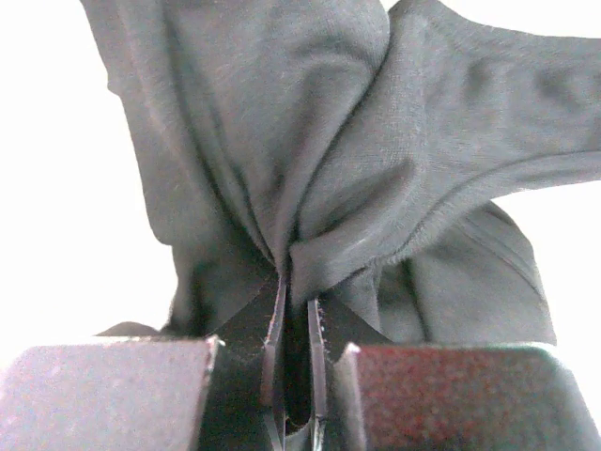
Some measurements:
Guess how far the spot at (184,83) is from the lens. Give it in millimeters. Leave out the unit.
139
In this picture, how far from the camera is the spot at (495,236), in millimeters? Leave out the unit.
154
i need the depth for the spot at (485,333)
Give it in millimeters. Leave out the unit.
159
Depth of the spot at (515,275) from the viewer, in millimeters? Leave out the unit.
155
What's the camera depth reading for the spot at (538,60), in millimeters? Leave out the unit.
129
From the spot at (184,83), how far is the spot at (187,64), in millimeters? Leave out the unit.
7
